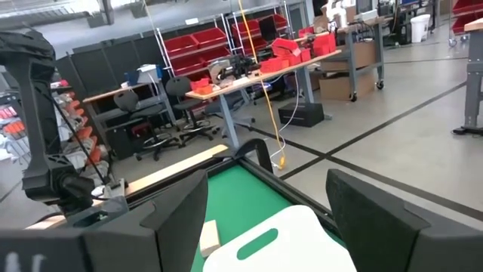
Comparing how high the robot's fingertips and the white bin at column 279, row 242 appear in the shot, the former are higher.
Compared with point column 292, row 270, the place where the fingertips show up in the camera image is higher.
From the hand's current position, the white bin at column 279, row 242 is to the right.
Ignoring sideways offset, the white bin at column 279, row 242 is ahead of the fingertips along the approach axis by 0.131 m.
